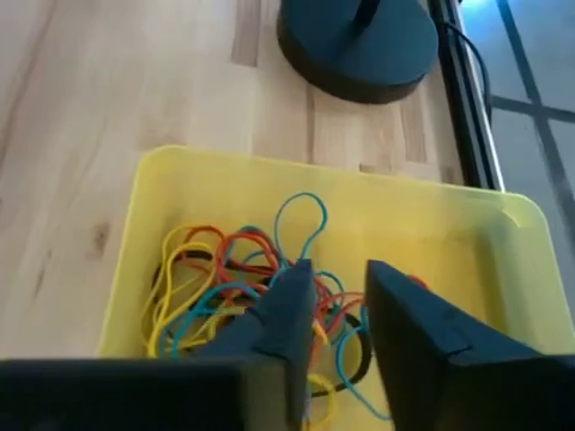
So is the bin seen at (526, 259) left of the fingers, or right of them? Answer in a sentence.
I'm going with right.
Given the gripper's current pointing direction, how far ahead of the fingertips is the bin seen at (526, 259)? A rough figure will do. Tell me briefly.
About 146 mm.
